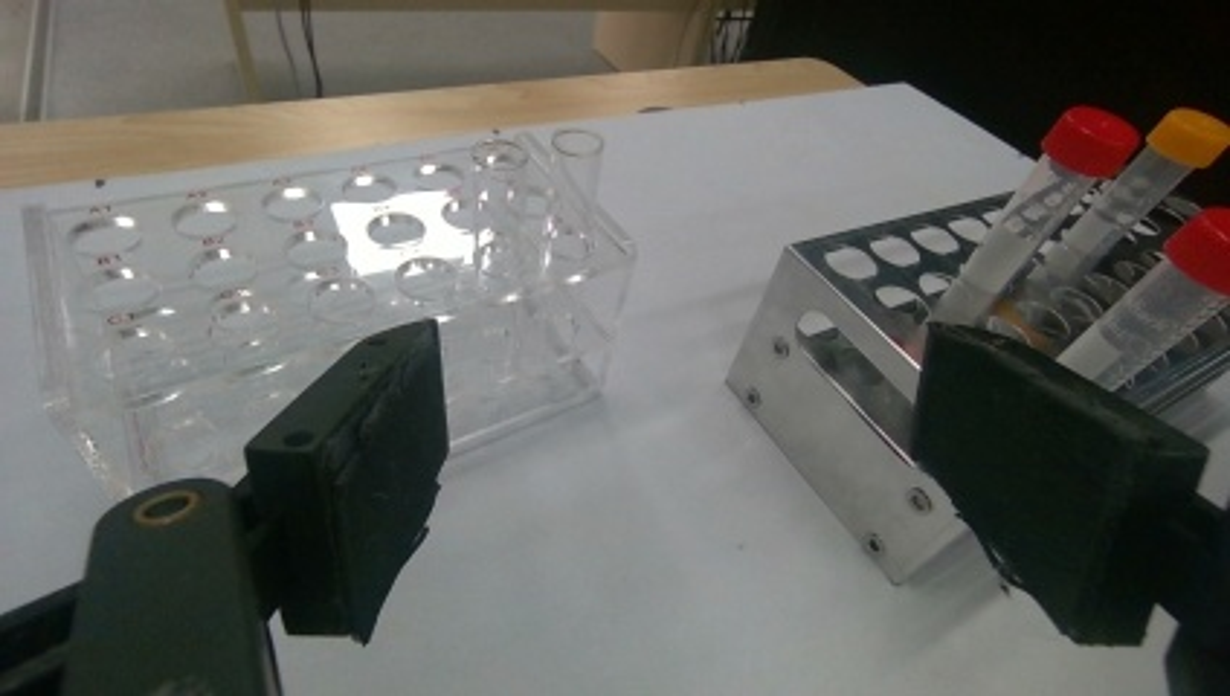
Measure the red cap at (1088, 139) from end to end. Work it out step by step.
Real size ≈ 2.1 cm
Edges: (1059, 120), (1124, 164)
Size in the image = √((1124 - 1059)² + (164 - 120)²) = 78 px
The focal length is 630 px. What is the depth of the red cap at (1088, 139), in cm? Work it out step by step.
Distance from the camera = focal length × real size / size in the image = 630 × 2.1 / 78 = 17.0 cm
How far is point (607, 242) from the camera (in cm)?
20.6
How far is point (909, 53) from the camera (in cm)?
113.4
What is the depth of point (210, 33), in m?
1.902
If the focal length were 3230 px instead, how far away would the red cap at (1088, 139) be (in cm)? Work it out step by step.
Distance from the camera = focal length × real size / size in the image = 3230 × 2.1 / 78 = 87.0 cm
